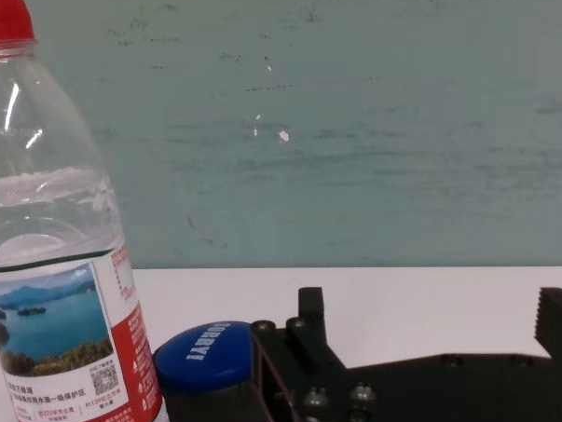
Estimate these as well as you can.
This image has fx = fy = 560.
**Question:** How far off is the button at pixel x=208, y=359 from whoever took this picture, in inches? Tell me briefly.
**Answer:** From the viewpoint of this photo, the button at pixel x=208, y=359 is 12.2 inches away.

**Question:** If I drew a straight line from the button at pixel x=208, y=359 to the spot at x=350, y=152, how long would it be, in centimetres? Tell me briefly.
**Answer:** The 3D distance between the button at pixel x=208, y=359 and the spot at x=350, y=152 comes to 23.8 centimetres.

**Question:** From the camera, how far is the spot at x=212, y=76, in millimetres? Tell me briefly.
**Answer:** From the lens, the spot at x=212, y=76 is about 496 millimetres away.

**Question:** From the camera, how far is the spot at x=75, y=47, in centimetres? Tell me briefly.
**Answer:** From the lens, the spot at x=75, y=47 is about 52.5 centimetres away.

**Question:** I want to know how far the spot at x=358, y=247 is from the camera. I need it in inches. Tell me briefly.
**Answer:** From the viewpoint of this photo, the spot at x=358, y=247 is 20.0 inches away.

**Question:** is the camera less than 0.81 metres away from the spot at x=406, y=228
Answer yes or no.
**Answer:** yes

